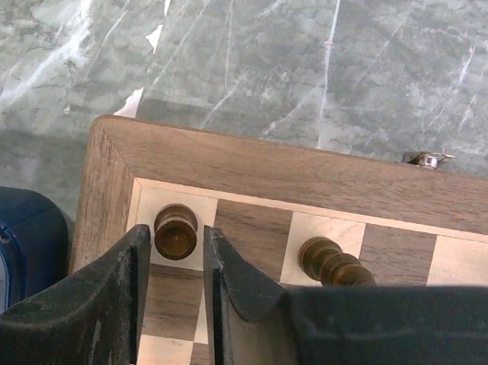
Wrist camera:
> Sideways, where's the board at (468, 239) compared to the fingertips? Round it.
12 centimeters to the right
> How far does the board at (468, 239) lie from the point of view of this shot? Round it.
16 centimeters
